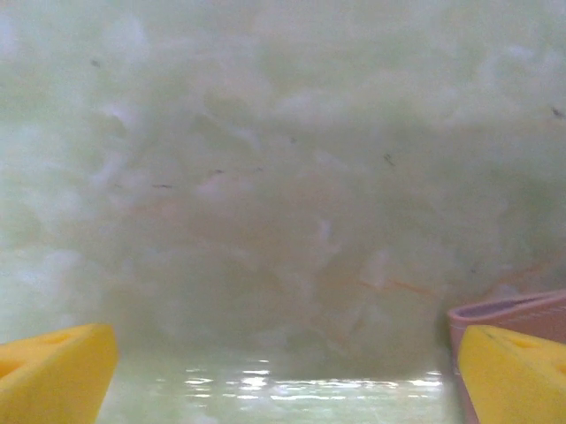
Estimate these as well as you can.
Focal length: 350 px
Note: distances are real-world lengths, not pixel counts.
### Distance of pixel (459,380) relative to pixel (234,50)? A rough figure will do.
About 5 inches

### Based on this photo, what's the distance between pixel (339,104) and pixel (46,85)? A rough figure will do.
About 3 inches

### Can you estimate how far pixel (554,285) is from pixel (179,239)? A rough figure will do.
About 5 inches

### Tell me how far into the scene pixel (234,50) sits, measured from the camera. A rough figure will do.
About 4 inches

### Does pixel (459,380) fall at a range of less than 2.3 inches from the camera? True or false?
False

### Camera-to-pixel (554,285) range? A rough figure will do.
About 4 inches

